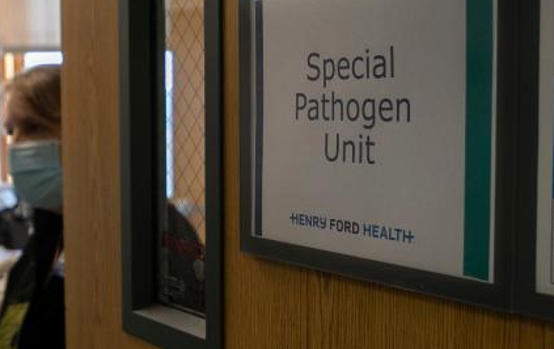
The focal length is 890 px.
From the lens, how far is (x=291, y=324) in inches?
31.1

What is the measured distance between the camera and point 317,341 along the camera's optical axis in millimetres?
766

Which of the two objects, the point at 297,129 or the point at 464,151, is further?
the point at 297,129

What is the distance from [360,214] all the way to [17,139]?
1470 millimetres

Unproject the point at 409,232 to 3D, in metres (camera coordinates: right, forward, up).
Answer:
(0.09, 0.66, -0.04)

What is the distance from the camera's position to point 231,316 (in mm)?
863

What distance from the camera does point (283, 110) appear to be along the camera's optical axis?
766 millimetres

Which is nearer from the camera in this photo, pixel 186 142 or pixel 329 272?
pixel 329 272

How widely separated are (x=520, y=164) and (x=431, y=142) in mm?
72

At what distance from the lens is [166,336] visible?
95cm

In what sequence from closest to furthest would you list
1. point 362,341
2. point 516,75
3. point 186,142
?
point 516,75, point 362,341, point 186,142

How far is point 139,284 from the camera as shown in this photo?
1006 millimetres

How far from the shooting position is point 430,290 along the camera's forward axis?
65 cm

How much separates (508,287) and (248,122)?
296 mm

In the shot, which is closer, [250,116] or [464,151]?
[464,151]

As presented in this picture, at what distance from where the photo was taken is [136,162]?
1.00 metres

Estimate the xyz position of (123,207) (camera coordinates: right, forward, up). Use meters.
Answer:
(-0.18, 1.01, -0.04)

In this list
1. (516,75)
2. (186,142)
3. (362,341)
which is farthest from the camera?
(186,142)

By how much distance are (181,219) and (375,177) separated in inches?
14.6

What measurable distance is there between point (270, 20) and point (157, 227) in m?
0.34

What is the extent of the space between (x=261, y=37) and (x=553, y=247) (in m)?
0.32

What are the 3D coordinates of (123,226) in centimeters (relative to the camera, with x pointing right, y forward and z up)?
(-18, 101, -6)

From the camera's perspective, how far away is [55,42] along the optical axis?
5.50 m
